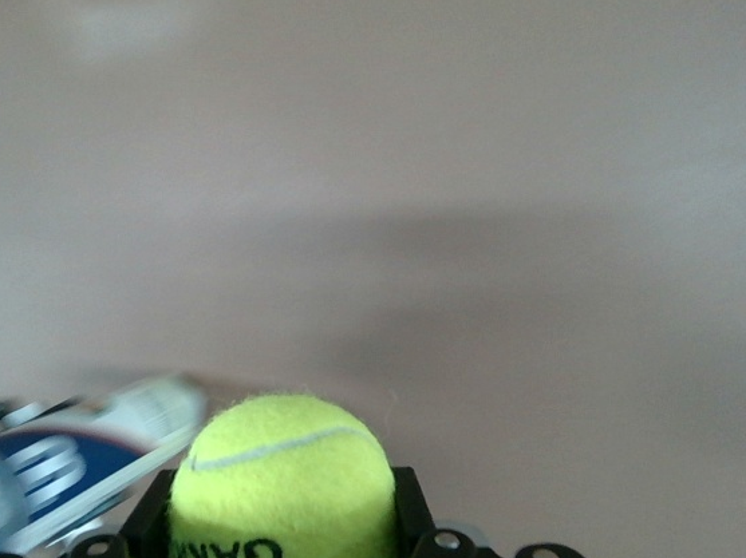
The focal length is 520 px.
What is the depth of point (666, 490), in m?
0.308
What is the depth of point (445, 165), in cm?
33.8
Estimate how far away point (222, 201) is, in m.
0.420
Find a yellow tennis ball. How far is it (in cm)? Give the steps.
Location: (283, 509)
Edges: (170, 507), (393, 507)
Size in the image = 393 - 170 = 223 px
Actual size ≈ 5.6 cm
Depth = focal length × actual size / size in the image = 520 × 5.6 / 223 = 13.1 cm
